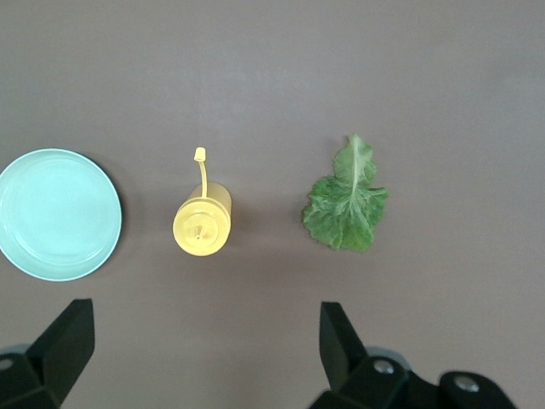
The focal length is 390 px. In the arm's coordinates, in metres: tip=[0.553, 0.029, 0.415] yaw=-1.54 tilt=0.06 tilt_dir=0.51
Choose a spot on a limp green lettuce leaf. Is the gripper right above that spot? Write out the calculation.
Limp green lettuce leaf: pixel (340, 215)
Spot straight below the gripper: (234, 194)
Error right in the picture: about 0.155 m
Error up in the picture: about -0.031 m
Picture right, in the arm's axes = (cos(yaw), sin(yaw)) = (cos(-1.54), sin(-1.54)) = (0.031, -1.000)
Picture up, in the arm's axes = (-sin(yaw), cos(yaw)) = (1.000, 0.031)
Move = error right * picture right + error up * picture up = 0.155 * (0.031, -1.000) + (-0.031) * (1.000, 0.031) = (-0.026, -0.156) m
Target = tip + move = (0.553, 0.029) + (-0.026, -0.156) = (0.527, -0.127) m
Length of the move = sqrt((-0.026)^2 + (-0.156)^2) = 0.158 m
Lined up (within 0.02 m)? 0.158 >= 0.02, so no
